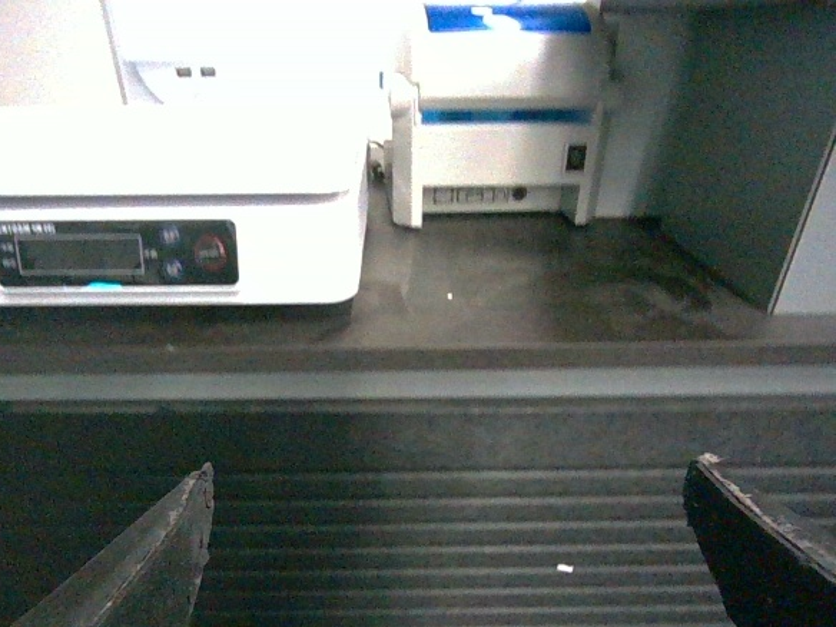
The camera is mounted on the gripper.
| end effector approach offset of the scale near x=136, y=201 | 22.4 centimeters. |
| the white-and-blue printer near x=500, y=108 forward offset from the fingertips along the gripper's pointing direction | 41.0 centimeters. |
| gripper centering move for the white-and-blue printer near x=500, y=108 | 7.1 centimeters right / 1.2 centimeters up. |
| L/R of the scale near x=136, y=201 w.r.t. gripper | Left. |
